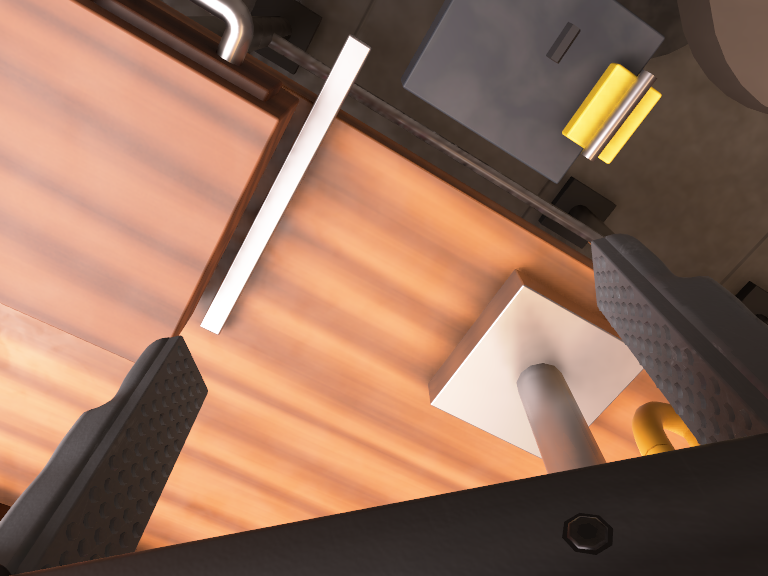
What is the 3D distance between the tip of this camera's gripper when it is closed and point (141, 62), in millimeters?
273

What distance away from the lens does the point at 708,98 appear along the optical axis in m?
1.36

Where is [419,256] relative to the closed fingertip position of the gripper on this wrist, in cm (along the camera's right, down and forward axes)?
(3.1, -3.7, 35.6)

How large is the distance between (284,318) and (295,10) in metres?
0.96

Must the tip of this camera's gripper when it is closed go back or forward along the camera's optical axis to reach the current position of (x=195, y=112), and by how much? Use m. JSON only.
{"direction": "forward", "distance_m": 0.194}

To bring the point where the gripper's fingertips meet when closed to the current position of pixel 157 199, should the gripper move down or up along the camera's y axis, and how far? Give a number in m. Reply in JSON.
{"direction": "up", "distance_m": 0.067}

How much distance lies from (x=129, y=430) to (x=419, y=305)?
1.377 feet

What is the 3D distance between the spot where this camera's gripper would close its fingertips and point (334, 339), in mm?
399

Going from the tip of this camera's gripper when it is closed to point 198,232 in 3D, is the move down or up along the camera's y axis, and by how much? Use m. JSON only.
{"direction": "up", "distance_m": 0.046}

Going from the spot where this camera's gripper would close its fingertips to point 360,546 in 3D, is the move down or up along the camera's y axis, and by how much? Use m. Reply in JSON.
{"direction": "down", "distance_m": 0.019}

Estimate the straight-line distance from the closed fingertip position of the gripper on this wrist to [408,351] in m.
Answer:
0.40

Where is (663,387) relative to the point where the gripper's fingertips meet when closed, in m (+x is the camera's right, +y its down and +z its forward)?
(0.056, 0.012, -0.039)

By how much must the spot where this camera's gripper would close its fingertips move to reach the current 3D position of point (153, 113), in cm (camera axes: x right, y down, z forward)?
(-14.4, -11.7, 19.4)

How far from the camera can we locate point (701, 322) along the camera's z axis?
100mm

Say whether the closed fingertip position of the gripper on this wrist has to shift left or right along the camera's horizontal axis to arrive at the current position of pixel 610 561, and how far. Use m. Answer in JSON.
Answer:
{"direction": "right", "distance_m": 0.020}

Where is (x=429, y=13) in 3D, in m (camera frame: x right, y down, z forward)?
(0.104, -0.625, 1.275)

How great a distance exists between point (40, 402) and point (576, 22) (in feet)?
1.98

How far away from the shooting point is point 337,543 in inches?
2.42

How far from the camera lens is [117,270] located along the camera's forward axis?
393 mm

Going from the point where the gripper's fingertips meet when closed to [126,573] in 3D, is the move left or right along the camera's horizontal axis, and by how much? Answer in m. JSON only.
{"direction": "left", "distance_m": 0.031}
